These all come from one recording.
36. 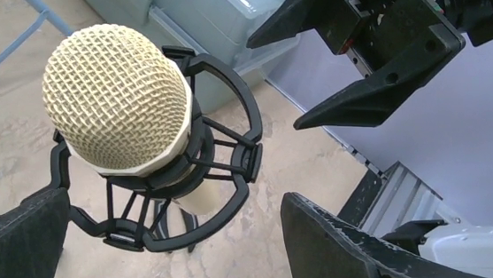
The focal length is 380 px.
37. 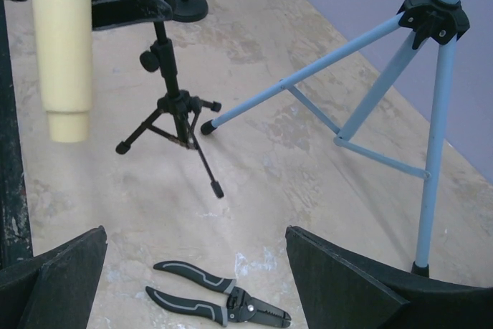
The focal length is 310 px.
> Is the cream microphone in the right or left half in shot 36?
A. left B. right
A.
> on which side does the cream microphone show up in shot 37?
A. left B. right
A.
